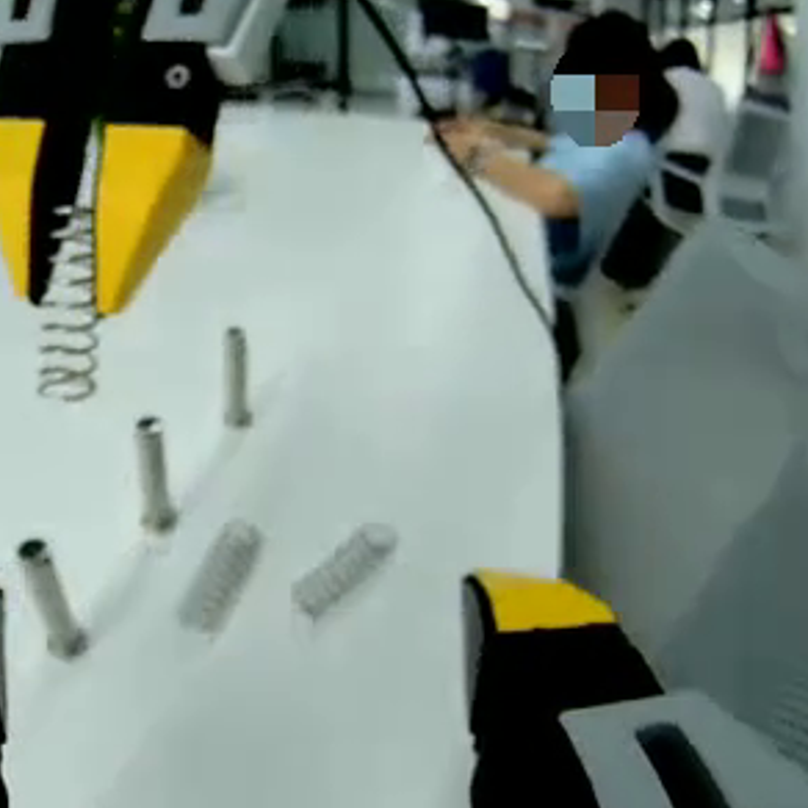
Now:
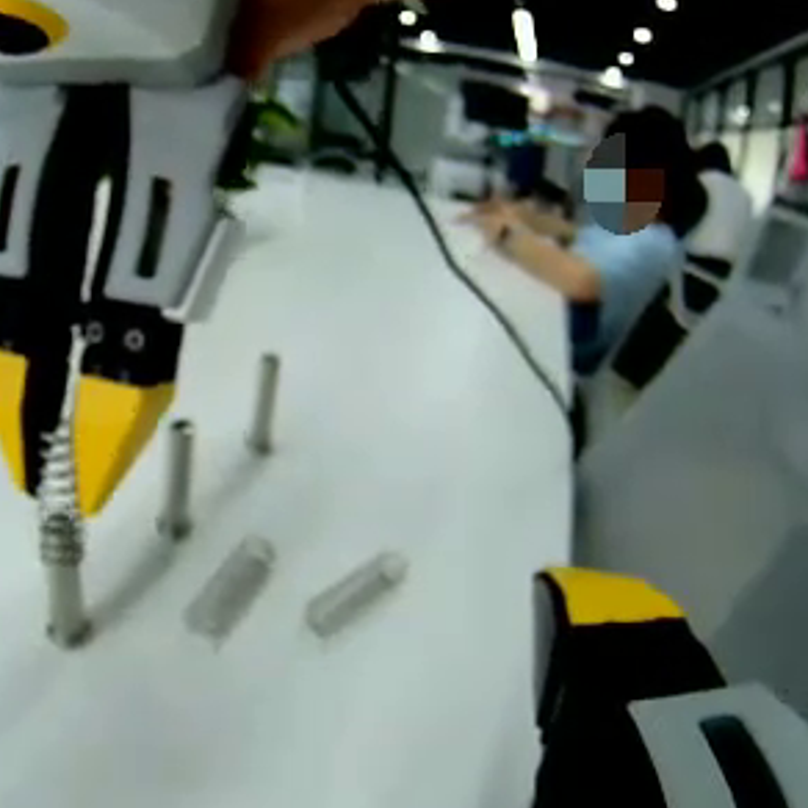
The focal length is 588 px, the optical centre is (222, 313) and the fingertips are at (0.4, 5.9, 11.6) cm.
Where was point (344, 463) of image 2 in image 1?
[327, 422]
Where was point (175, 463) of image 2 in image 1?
[151, 459]
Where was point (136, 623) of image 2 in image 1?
[129, 626]
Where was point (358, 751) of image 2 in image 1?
[356, 735]
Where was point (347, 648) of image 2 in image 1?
[339, 629]
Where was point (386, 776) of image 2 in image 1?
[384, 758]
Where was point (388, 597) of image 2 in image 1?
[379, 567]
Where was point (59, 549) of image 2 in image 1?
[44, 566]
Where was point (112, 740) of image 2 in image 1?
[118, 746]
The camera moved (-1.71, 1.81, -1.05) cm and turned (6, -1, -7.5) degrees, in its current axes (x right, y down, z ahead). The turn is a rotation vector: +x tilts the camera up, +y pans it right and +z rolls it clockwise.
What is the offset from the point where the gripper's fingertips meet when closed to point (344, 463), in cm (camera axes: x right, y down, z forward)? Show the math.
In image 1: (327, 422)
Lens distortion: small
Without the rotation = (327, 422) rotated by (-6, 1, 7.5) degrees = (321, 501)
Disparity in y = 501 - 463 = 38 px
Pixels from centre = 501 - 313 = 188 px
Depth = (focal length * move down - pixels from centre * move ahead) / disparity = (588 * 1.81 - 188 * (-1.05)) / 38 = (1064.28 - (-197.4)) / 38 = 1261.68 / 38 = 33.2 cm
Right of the camera ~ 7.2 cm
Down from the camera ~ 8.8 cm
From the fingertips = (right, down, depth) - fingertips = (7.2, 8.8, 33.2) - (0.4, 5.9, 11.6) = (6.8, 2.9, 21.6) cm
Between the fingers? no
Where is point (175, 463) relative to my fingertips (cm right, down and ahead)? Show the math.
In image 1: (151, 459)
Lens distortion: small
Without the rotation = (151, 459) rotated by (-6, 1, 7.5) degrees = (136, 515)
Disparity in y = 515 - 463 = 52 px
Pixels from centre = 515 - 313 = 202 px
Depth = (focal length * move down - pixels from centre * move ahead) / disparity = (588 * 1.81 - 202 * (-1.05)) / 52 = (1064.28 - (-212.1)) / 52 = 1276.38 / 52 = 24.5 cm
Right of the camera ~ -2.0 cm
Down from the camera ~ 6.4 cm
From the fingertips = (right, down, depth) - fingertips = (-2.0, 6.4, 24.5) - (0.4, 5.9, 11.6) = (-2.4, 0.5, 12.9) cm
Between the fingers? no
